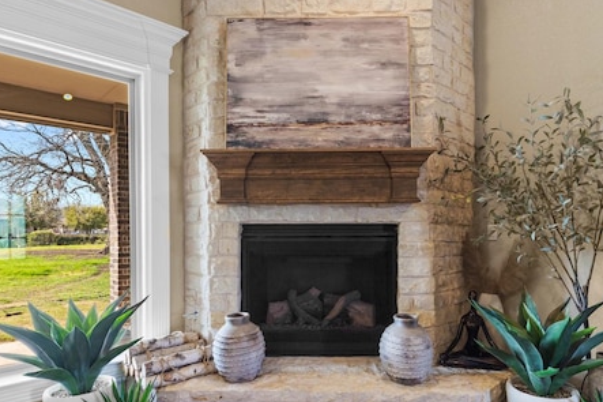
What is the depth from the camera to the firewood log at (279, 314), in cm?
252.5
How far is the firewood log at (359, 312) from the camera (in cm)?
251.2
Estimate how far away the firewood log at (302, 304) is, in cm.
253.7
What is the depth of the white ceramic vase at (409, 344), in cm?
204.5
